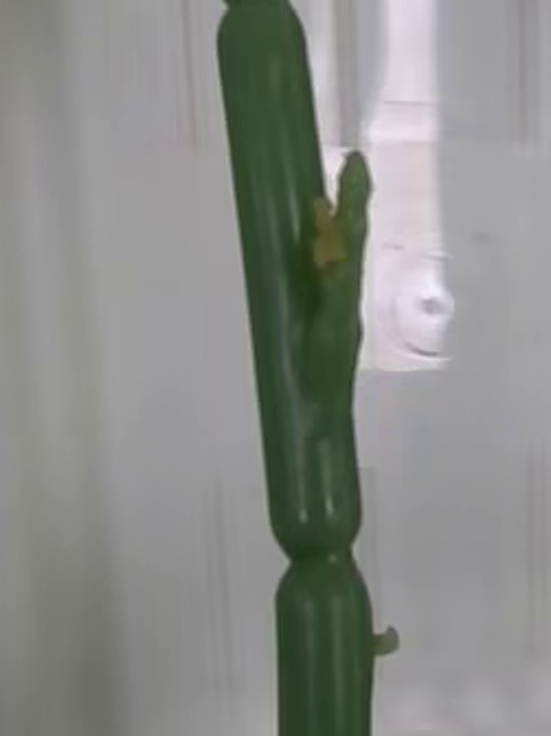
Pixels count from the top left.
Operator: At what distance from the camera does the spot at pixel <161, 339> appear?
a: 13.6 centimeters
b: 27.2 centimeters
Robot: b
Operator: Need depth of the spot at pixel <462, 493> from the camera.
a: 131.7 centimeters
b: 28.1 centimeters
c: 13.0 centimeters
d: 60.8 centimeters
Robot: b
Operator: Depth estimate for the spot at pixel <477, 376>, please.
a: 57.0 centimeters
b: 27.9 centimeters
c: 13.7 centimeters
Robot: b
Operator: What's the camera's distance to the spot at pixel <534, 528>?
a: 60.3 centimeters
b: 28.3 centimeters
Robot: b
Operator: Camera distance of the spot at pixel <86, 242>?
a: 26.9 centimeters
b: 3.4 centimeters
c: 6.7 centimeters
d: 13.5 centimeters
Robot: a
Operator: Is the spot at pixel <227, 407> more than 60 centimeters from where the picture was taken?
a: No
b: Yes
Robot: a
